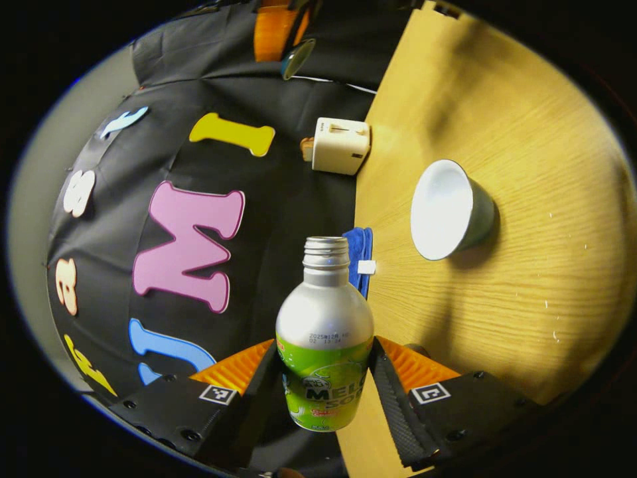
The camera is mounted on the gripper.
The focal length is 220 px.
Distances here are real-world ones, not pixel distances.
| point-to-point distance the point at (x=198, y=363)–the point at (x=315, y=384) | 54.1 centimetres |
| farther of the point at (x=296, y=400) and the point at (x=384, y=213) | the point at (x=384, y=213) |
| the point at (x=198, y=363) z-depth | 41.7 centimetres |
